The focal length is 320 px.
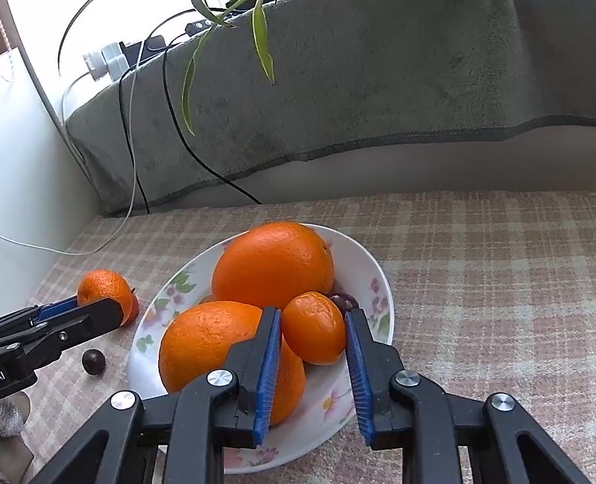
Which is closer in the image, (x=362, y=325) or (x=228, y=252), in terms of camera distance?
(x=362, y=325)

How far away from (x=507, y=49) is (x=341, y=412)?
10.26 inches

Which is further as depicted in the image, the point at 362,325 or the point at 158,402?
the point at 362,325

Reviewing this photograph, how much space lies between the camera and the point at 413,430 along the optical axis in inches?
2.41

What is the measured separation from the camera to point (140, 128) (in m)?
0.375

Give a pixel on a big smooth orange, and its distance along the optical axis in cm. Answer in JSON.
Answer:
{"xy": [274, 264], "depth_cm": 17.0}

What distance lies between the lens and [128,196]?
1.620 ft

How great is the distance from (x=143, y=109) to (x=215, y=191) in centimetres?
14.8

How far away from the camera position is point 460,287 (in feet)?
0.614

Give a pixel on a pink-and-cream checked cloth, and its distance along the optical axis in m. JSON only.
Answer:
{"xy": [541, 298], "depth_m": 0.155}

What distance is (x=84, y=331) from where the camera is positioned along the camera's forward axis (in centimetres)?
13.6

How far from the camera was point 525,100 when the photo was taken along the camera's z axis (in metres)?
0.186

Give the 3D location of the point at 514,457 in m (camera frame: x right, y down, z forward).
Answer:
(0.046, 0.047, 0.045)

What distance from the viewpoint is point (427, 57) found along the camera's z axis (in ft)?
0.675

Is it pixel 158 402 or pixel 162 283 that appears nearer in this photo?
pixel 158 402

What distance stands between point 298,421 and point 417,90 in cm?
24.9

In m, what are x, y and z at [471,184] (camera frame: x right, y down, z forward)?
(0.161, -0.054, 0.263)

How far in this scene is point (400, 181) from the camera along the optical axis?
29.3 centimetres

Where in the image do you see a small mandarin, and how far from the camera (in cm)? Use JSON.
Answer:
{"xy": [314, 334], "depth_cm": 11.1}

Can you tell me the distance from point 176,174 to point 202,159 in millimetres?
64

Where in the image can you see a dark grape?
(343, 301)
